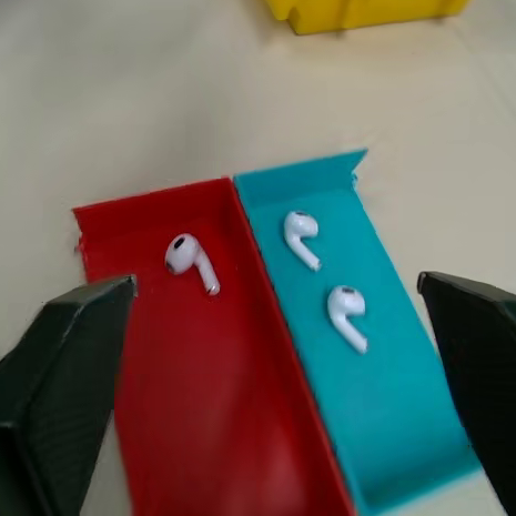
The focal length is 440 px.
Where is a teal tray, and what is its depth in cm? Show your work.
Position in the image: (378, 362)
Edges: (298, 163), (419, 495)
Size in pixels = sqrt((419 - 298)^2 + (495 - 163)^2) = 353 px
True size: about 16.1 cm
Distance = focal length * true size / size in pixels = 440 * 16.1 / 353 = 20.1 cm
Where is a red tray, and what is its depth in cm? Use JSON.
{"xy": [202, 372], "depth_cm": 20.5}
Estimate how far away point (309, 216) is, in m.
0.243
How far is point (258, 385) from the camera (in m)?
0.206
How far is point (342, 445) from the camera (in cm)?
19.8
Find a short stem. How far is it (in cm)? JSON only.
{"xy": [205, 273], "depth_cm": 22.0}
